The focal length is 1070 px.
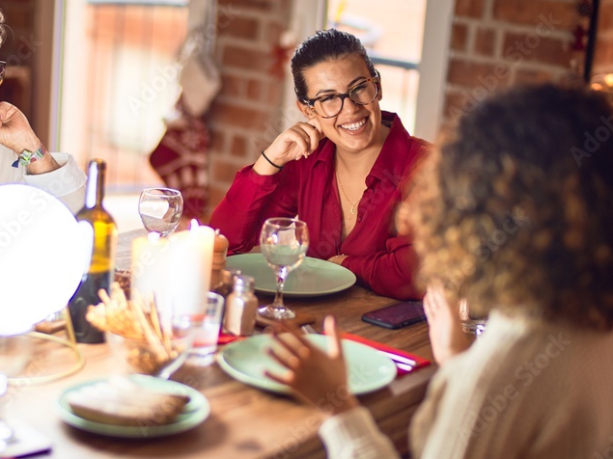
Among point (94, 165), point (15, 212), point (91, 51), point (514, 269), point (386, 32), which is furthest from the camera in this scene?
point (91, 51)

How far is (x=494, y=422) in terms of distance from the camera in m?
1.29

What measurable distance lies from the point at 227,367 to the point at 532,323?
55 cm

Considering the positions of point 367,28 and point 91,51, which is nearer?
point 367,28

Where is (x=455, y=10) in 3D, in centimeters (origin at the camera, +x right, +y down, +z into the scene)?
(46, -69, 340)

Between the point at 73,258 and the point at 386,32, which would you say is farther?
the point at 386,32

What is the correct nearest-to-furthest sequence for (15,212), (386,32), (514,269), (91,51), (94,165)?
(514,269), (94,165), (15,212), (386,32), (91,51)

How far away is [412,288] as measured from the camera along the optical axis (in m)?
2.17

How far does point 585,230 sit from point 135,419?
0.63 metres

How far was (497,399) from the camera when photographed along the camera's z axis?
50.7 inches

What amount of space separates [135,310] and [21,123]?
889mm

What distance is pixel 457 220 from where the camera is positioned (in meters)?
1.36

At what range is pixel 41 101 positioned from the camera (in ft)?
14.5

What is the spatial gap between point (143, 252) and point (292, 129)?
2.72 ft

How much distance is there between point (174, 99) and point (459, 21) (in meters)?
1.45

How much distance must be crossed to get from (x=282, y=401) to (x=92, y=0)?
3.59m

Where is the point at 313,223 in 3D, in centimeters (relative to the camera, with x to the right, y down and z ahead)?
(2, -2, 259)

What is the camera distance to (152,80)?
5421mm

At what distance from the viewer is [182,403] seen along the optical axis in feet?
4.79

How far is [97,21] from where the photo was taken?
5.29m

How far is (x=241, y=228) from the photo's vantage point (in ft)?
8.39

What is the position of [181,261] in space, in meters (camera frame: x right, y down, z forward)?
(-0.20, 0.05, 1.73)

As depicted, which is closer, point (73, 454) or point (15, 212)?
point (73, 454)
